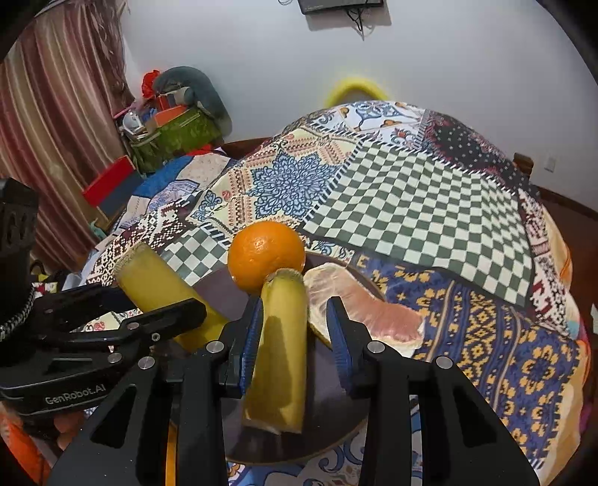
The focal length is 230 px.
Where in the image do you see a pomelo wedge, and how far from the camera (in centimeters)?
(368, 310), 14.7 centimeters

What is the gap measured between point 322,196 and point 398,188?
0.097 m

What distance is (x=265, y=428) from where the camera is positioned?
0.099m

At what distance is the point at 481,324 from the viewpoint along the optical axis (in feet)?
0.419

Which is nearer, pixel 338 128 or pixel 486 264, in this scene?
pixel 486 264

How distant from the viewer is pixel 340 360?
0.265ft

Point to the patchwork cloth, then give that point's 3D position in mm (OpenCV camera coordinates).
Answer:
(411, 209), at (133, -43, 232)

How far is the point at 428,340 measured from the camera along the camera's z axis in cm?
13.6

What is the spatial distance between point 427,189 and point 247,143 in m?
0.708

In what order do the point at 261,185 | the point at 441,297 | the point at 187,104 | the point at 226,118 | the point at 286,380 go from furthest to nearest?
the point at 226,118
the point at 187,104
the point at 261,185
the point at 441,297
the point at 286,380

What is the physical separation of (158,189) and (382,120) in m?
0.824

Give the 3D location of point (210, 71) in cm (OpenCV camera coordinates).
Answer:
(-53.0, -115.3, 111.6)

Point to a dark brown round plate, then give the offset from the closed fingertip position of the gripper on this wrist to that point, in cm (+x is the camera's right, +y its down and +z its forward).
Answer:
[332,422], offset (2.2, 6.5, -2.4)

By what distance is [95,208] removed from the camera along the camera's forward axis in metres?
0.744

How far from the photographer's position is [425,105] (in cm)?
86.7

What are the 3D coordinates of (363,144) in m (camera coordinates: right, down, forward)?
(0.110, -0.158, 0.319)

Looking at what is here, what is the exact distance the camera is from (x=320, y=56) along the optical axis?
2.903 ft

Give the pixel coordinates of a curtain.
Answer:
(49, 149)

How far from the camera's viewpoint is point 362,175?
0.943 ft

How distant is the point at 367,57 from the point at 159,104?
50.60 inches

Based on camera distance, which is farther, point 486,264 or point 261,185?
point 261,185
